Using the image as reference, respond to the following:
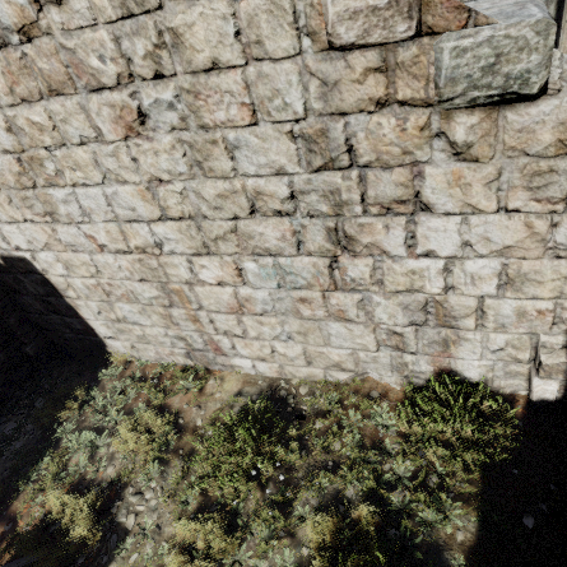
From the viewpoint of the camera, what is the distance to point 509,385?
4.59 m

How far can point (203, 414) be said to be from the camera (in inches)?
235

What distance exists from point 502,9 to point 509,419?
3813 mm

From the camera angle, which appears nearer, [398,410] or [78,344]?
[398,410]

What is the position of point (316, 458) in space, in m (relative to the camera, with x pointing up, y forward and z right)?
(-2.04, 4.88, 0.40)

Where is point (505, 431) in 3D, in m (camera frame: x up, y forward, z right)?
(-1.54, 4.20, 2.32)

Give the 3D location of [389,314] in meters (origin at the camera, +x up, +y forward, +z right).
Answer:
(-0.33, 4.45, 1.17)

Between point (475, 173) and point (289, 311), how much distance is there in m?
2.63

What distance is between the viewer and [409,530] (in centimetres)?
399

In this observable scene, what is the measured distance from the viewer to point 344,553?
4.03m

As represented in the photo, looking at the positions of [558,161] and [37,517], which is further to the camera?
[37,517]

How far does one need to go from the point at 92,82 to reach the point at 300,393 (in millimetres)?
4349

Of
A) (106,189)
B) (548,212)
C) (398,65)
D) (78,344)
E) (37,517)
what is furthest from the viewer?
(78,344)

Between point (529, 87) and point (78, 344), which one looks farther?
point (78, 344)

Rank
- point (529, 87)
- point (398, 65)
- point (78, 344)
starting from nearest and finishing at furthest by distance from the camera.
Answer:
point (529, 87) < point (398, 65) < point (78, 344)

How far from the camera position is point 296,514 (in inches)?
174

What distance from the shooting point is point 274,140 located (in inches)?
139

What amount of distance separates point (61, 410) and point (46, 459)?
74 centimetres

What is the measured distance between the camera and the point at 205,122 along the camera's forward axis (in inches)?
144

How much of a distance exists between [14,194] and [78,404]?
3384mm

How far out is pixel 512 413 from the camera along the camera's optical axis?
423 centimetres

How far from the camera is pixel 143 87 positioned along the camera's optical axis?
3636 mm

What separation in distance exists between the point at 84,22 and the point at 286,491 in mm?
4965
